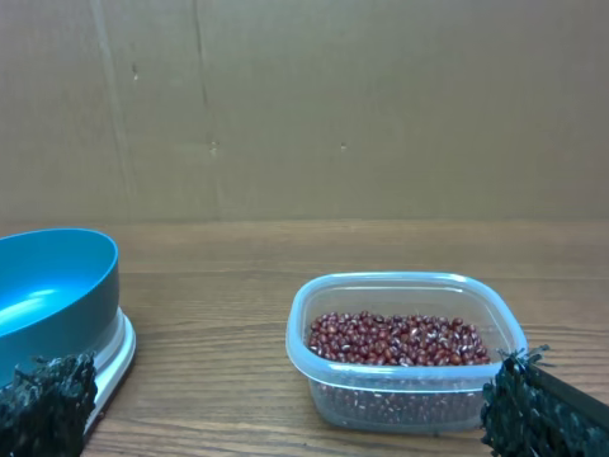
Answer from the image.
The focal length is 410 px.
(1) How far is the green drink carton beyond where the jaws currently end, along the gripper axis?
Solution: I'd need a view that shows the green drink carton, and this one doesn't.
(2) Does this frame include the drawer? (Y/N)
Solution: N
